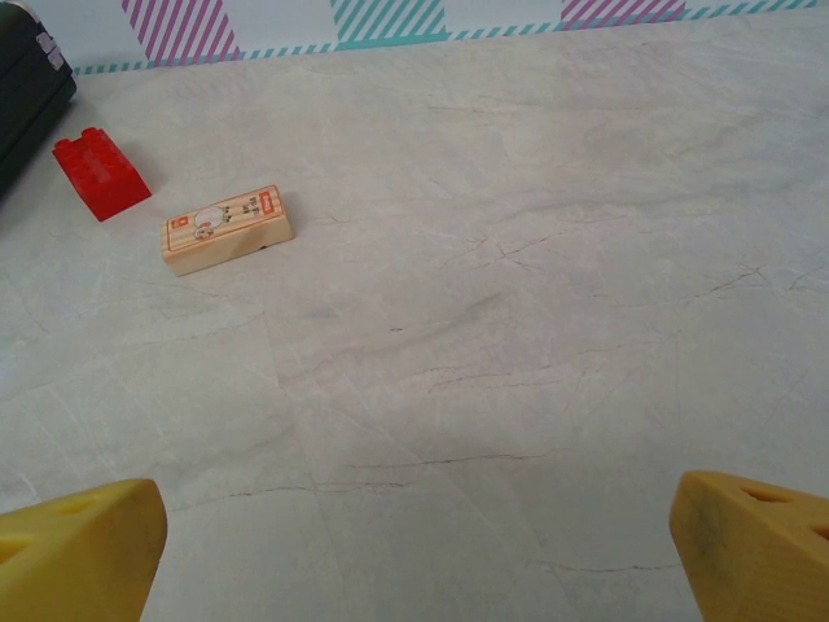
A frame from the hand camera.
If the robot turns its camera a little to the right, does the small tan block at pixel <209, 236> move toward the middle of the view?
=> no
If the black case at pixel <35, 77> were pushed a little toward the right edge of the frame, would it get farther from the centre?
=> no
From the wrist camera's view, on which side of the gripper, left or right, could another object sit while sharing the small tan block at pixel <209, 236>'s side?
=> left
